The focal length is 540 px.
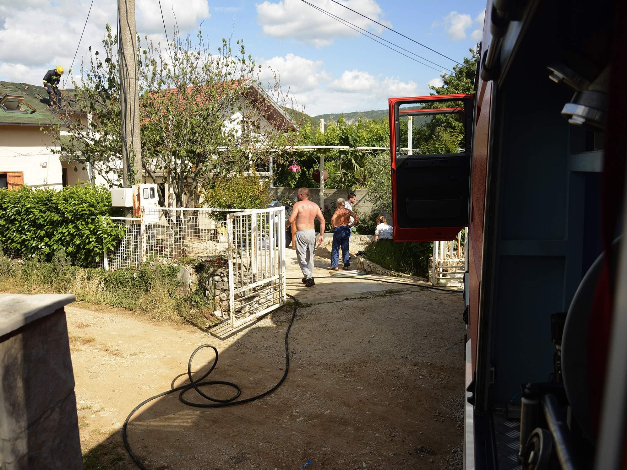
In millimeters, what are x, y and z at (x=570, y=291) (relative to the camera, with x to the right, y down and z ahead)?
(1412, 311, 3019)

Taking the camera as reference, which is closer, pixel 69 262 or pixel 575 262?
pixel 575 262

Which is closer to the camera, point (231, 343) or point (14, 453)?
point (14, 453)

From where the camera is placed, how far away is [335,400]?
5.16 m

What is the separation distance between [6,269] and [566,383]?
34.7 feet

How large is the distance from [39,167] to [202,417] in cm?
1483

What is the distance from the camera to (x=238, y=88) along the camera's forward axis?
35.7ft

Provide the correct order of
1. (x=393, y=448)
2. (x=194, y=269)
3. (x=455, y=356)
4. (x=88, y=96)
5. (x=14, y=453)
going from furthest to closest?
1. (x=88, y=96)
2. (x=194, y=269)
3. (x=455, y=356)
4. (x=393, y=448)
5. (x=14, y=453)

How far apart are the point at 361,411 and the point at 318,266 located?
8.02 meters

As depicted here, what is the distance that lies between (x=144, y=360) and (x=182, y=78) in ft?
20.7

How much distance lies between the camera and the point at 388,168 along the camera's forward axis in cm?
1604

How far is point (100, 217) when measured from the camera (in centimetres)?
886

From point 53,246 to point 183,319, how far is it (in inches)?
129

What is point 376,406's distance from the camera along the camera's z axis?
502 centimetres

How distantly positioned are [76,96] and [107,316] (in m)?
5.03

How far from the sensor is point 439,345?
6.57 meters

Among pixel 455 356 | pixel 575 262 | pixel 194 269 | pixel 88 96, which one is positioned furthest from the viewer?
pixel 88 96

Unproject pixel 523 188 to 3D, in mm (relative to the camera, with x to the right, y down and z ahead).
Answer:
(1157, -254, 3018)

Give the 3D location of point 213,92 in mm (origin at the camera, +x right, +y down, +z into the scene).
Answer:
(-1950, -2787, 10564)

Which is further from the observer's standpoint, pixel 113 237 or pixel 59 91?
pixel 59 91

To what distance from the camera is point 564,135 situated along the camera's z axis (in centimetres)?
295

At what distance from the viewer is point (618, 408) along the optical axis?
0.86 m

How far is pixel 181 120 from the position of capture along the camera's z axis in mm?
10486
